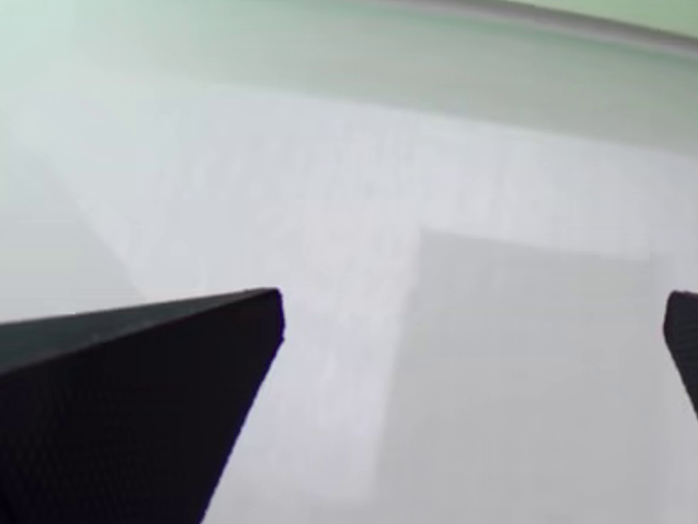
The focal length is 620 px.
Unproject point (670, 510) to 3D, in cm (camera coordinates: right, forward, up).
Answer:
(27.7, 48.1, -24.3)

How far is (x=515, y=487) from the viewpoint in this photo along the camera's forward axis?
51.0 cm

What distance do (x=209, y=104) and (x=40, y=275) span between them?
279 millimetres

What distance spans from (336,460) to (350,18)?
20.59 inches

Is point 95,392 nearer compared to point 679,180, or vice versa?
point 95,392

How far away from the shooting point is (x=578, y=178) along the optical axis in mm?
623

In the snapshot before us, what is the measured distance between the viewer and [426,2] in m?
0.741

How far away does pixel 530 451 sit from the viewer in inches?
20.49

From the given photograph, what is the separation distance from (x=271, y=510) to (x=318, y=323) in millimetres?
183

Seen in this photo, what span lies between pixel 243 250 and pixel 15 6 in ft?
1.943

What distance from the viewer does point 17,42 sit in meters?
0.774

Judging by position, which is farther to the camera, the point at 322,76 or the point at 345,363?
the point at 322,76

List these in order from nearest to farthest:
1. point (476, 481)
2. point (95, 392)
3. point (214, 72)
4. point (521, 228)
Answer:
point (95, 392) → point (476, 481) → point (521, 228) → point (214, 72)

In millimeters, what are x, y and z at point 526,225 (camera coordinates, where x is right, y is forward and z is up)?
(179, 606, 36)

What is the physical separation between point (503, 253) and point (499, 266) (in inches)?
0.57

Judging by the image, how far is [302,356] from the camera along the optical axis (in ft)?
1.885

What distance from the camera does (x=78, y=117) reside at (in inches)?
27.75

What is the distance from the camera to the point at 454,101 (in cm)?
67.4

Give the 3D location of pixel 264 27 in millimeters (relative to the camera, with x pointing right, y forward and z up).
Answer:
(-115, 741, 290)

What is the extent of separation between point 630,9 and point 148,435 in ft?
2.760

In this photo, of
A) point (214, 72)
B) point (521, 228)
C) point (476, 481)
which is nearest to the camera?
point (476, 481)

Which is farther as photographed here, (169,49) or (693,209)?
(169,49)

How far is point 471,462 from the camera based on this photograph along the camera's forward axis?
52.3 centimetres
